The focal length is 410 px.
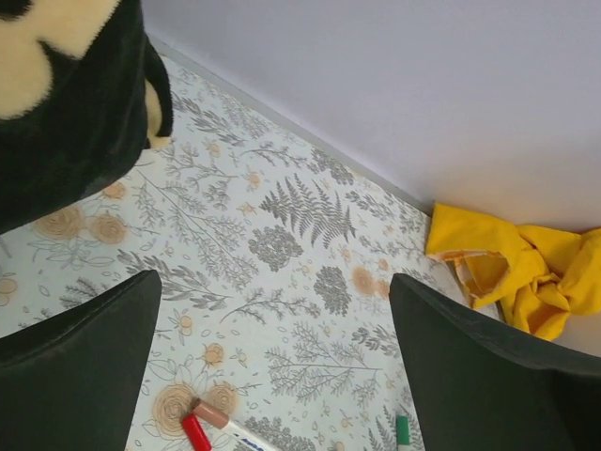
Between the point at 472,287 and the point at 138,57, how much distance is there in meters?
0.609

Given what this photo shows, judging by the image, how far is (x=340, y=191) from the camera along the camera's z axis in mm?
577

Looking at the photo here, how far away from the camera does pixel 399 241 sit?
0.623 meters

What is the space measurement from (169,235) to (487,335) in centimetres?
33.1

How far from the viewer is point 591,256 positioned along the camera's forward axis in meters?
0.705

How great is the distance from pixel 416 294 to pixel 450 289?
1.908 ft

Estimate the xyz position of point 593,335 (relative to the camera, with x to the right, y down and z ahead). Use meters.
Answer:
(0.564, 0.213, 0.795)

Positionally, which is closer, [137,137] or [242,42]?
[137,137]

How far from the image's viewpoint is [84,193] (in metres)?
0.266

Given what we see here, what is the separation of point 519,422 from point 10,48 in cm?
19.3

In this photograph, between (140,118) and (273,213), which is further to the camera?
(273,213)

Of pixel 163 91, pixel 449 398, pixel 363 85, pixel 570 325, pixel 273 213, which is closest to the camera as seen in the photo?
pixel 449 398

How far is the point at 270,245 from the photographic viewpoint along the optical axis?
452 millimetres

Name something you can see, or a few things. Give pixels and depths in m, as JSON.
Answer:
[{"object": "red cap", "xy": [195, 433], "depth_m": 0.311}, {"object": "tan cap", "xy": [212, 413], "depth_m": 0.325}]

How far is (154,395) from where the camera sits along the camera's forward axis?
1.016 ft

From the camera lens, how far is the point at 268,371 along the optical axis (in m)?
0.384

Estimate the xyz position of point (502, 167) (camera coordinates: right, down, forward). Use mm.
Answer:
(320, -92, 652)

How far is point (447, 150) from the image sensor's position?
62.4 centimetres
